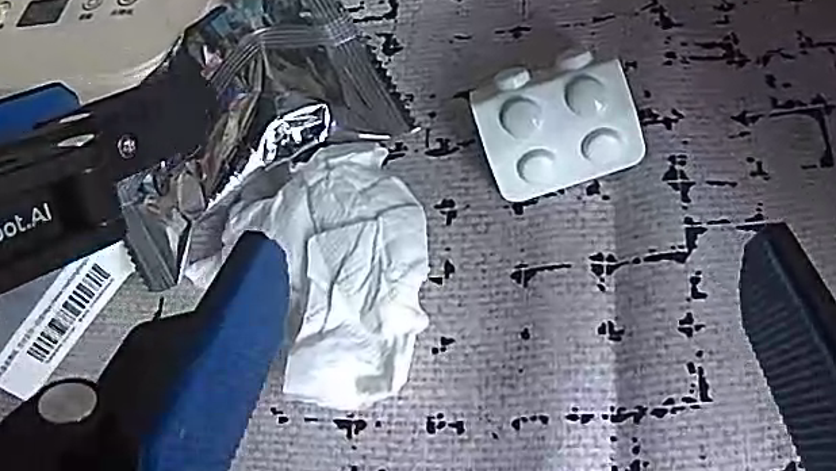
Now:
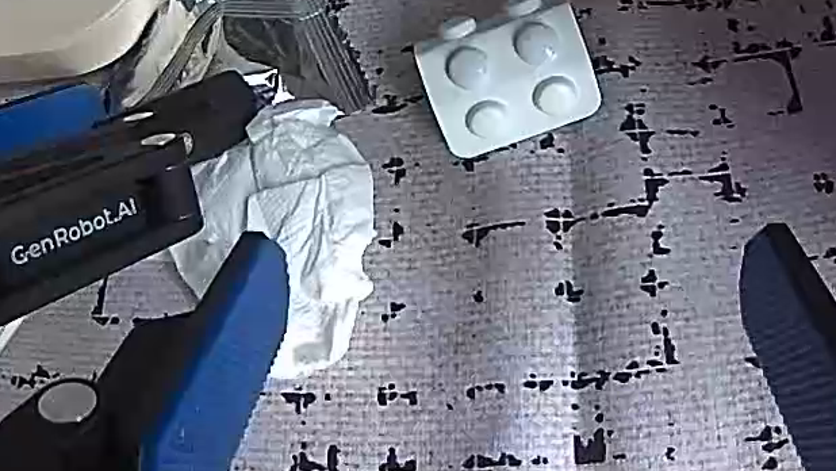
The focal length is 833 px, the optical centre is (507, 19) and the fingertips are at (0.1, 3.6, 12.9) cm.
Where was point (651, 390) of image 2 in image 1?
[685, 425]
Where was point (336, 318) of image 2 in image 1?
[395, 352]
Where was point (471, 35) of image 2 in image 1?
[525, 87]
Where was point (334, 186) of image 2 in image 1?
[391, 226]
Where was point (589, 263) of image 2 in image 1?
[630, 305]
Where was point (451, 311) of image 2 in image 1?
[498, 347]
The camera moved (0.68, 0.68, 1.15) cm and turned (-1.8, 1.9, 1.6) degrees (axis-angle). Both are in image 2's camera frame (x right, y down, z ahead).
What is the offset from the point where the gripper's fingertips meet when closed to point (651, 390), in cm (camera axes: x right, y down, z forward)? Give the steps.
Same point in image 1: (685, 425)
Lens distortion: too large to triangulate
Estimated depth ≈ 16.7 cm
Right of the camera ≈ 3.1 cm
Down from the camera ≈ 8.1 cm
From the fingertips = (right, down, depth) - fingertips = (3.1, 8.1, 16.7) - (0.1, 3.6, 12.9) = (3.0, 4.5, 3.8) cm
Is that point where the fingertips would close? no
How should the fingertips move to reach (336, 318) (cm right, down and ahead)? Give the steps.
Same point in image 1: (395, 352)
Lens distortion: too large to triangulate
Estimated depth ≈ 18.8 cm
Right of the camera ≈ -4.1 cm
Down from the camera ≈ 7.2 cm
From the fingertips = (right, down, depth) - fingertips = (-4.1, 7.2, 18.8) - (0.1, 3.6, 12.9) = (-4.2, 3.6, 5.9) cm
Is that point where the fingertips would close? no
